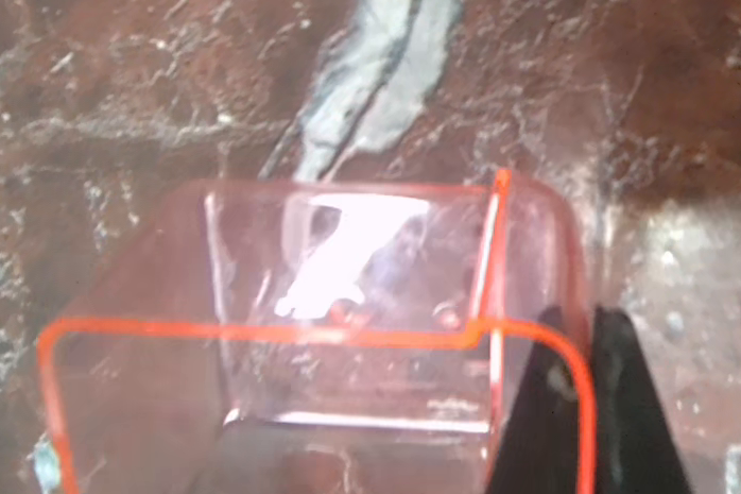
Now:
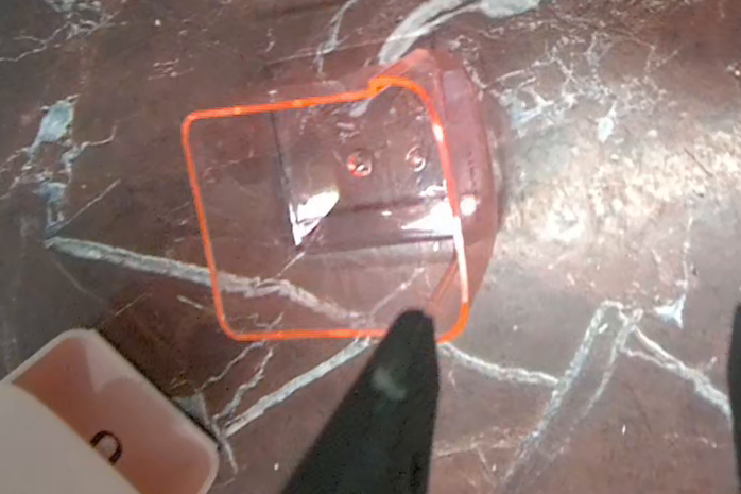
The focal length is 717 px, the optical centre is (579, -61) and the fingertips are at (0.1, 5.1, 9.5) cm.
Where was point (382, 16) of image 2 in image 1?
[260, 211]
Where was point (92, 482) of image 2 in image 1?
out of view
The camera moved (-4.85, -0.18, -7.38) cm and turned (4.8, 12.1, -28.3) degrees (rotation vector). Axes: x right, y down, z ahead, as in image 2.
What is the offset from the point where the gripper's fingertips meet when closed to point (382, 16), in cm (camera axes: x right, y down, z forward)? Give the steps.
In image 1: (260, 211)
Lens distortion: small
Without the rotation = (260, 211) rotated by (-4.8, -12.1, 28.3) degrees = (-82, 65)
Shift in x = -82 - 382 = -464 px
Pixels from centre = -82 - 579 = -661 px
Depth = (focal length · move right - pixels from centre · move ahead) / shift = (717 · (-4.85) - (-661) · (-7.38)) / (-464) = (-3477.45 - 4878.18) / (-464) = -8355.63 / (-464) = 18.0 cm
Right of the camera = (x - centre x) · depth / focal length = (382 - 579) · 18.0 / 717 = -4.9 cm
Down from the camera = (y - centre y) · depth / focal length = (16 - (-61)) · 18.0 / 717 = 1.9 cm
Offset = (right, down, depth) - fingertips = (-4.9, 1.9, 18.0) - (0.1, 5.1, 9.5) = (-5.0, -3.2, 8.5) cm
Would closing now pinch that exact spot? no
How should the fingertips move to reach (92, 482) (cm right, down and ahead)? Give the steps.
In image 1: out of view, so can't triangulate
Depth ≈ 16.0 cm
Right of the camera ≈ -10.9 cm
Down from the camera ≈ 11.3 cm
Offset = (right, down, depth) - fingertips = (-10.9, 11.3, 16.0) - (0.1, 5.1, 9.5) = (-11.0, 6.2, 6.5) cm
Would closing now pinch that exact spot? no
